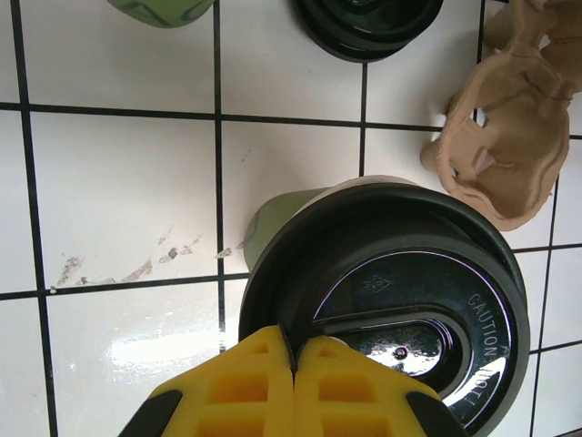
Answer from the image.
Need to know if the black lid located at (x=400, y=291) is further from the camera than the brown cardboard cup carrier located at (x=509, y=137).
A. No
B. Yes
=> A. No
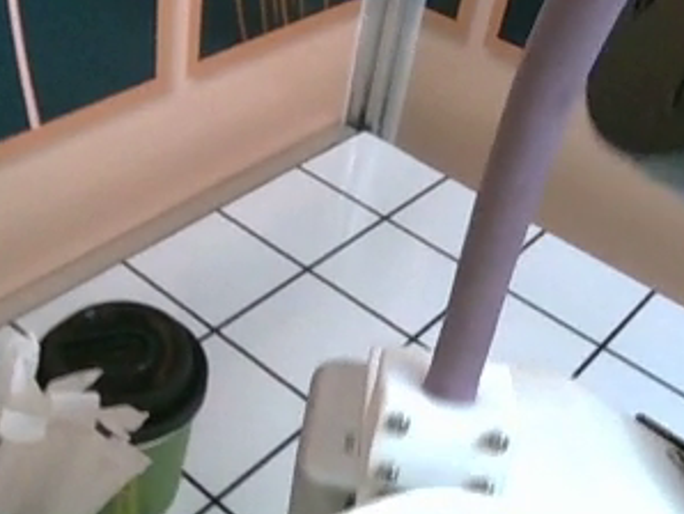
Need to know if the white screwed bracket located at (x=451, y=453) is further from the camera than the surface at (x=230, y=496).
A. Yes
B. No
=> B. No
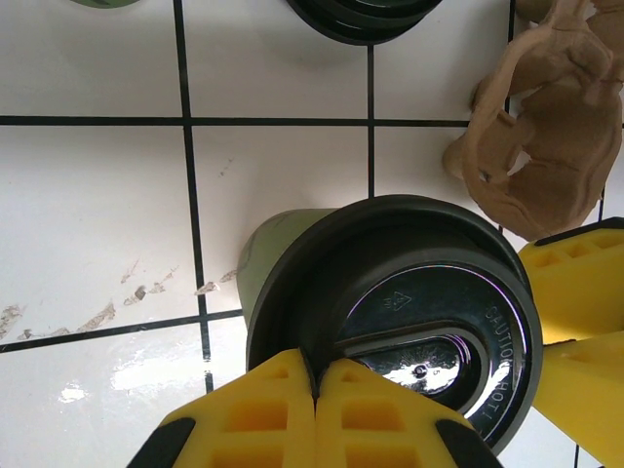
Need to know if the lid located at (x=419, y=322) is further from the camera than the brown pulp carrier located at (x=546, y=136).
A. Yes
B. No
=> B. No
